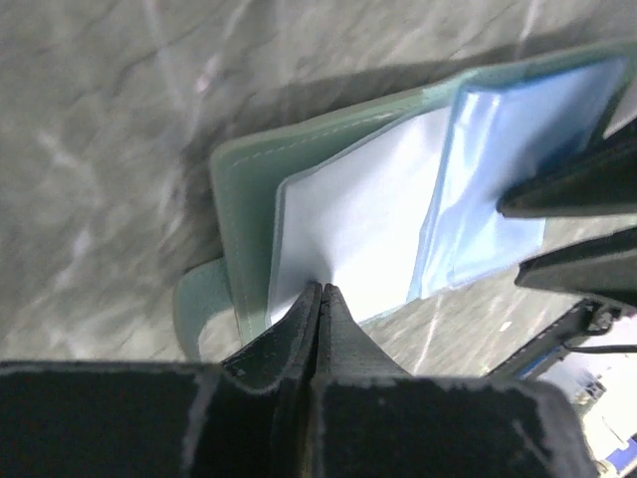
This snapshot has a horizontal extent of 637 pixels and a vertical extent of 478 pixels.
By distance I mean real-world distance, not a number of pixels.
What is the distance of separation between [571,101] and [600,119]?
0.028 m

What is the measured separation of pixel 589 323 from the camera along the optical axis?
39.1 centimetres

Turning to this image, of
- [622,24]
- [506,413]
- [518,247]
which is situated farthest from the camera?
[518,247]

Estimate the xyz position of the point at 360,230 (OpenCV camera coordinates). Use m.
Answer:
(0.014, -0.003, 0.141)

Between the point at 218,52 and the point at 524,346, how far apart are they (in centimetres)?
35.2

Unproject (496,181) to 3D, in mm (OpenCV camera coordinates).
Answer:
(67, -21, 157)

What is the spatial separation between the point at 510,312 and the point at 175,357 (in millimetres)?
222

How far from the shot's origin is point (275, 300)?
14.1cm

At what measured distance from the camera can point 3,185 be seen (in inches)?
3.38

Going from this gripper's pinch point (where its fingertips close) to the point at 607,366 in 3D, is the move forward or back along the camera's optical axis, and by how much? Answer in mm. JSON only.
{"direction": "forward", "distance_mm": 600}

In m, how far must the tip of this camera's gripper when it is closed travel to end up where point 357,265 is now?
0.015

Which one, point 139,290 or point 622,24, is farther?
point 622,24

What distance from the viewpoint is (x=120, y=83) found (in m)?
0.084

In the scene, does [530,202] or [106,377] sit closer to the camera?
[106,377]

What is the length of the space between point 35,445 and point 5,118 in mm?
70

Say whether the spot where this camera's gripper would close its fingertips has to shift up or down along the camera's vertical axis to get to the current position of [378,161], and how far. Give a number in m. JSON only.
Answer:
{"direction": "up", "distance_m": 0.041}

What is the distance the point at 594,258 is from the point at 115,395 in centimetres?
14.2

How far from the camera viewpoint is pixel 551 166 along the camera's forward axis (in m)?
0.166

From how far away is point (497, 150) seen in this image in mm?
146

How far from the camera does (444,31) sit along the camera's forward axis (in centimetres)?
11.2

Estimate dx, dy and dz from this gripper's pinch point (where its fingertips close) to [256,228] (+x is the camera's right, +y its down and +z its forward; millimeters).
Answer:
(-19, -21, -28)

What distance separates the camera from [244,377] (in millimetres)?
71

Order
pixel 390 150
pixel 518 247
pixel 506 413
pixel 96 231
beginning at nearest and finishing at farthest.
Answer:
pixel 506 413, pixel 96 231, pixel 390 150, pixel 518 247

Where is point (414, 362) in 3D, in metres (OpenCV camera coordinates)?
(0.057, 0.073, 0.252)

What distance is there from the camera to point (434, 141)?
0.133 meters

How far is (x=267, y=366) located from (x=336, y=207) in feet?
0.208

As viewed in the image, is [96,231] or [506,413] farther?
[96,231]
